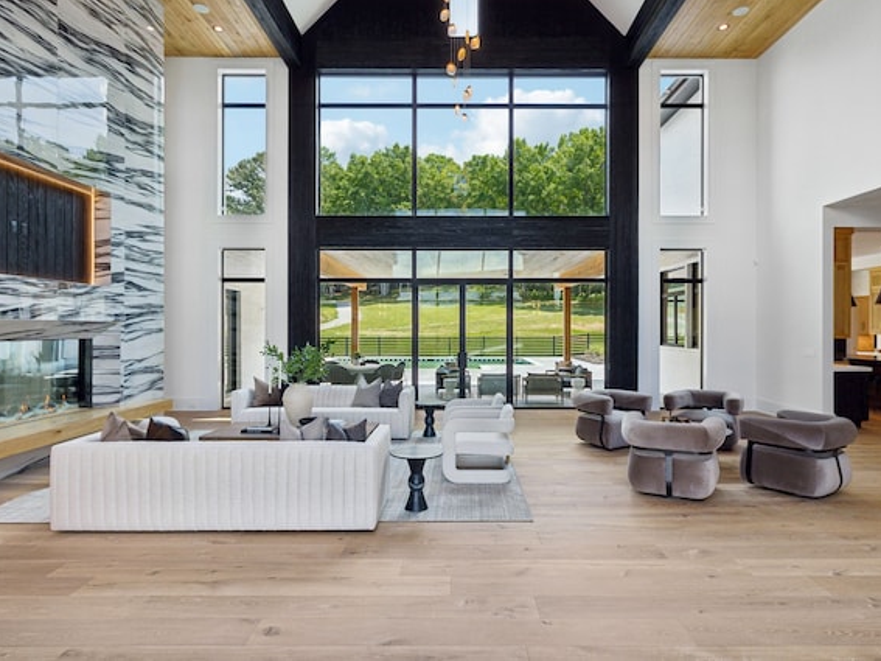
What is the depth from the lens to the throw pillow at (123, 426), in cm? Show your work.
Edges: (103, 426), (146, 426)
True span parallel to the image plane ≈ 33.8 cm
Span in pixels = 146 − 103 = 43 px
Focal length ≈ 550 px
Distance from the camera = focal length × true span / span in pixels = 550 × 33.8 / 43 = 432.3 cm
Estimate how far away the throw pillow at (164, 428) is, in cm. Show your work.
Edges: (145, 429), (188, 431)
True span parallel to the image plane ≈ 33.0 cm
Span in pixels = √((188 − 145)² + (431 − 429)²) = 43 px
Distance from the camera = focal length × true span / span in pixels = 550 × 33.0 / 43 = 422.1 cm
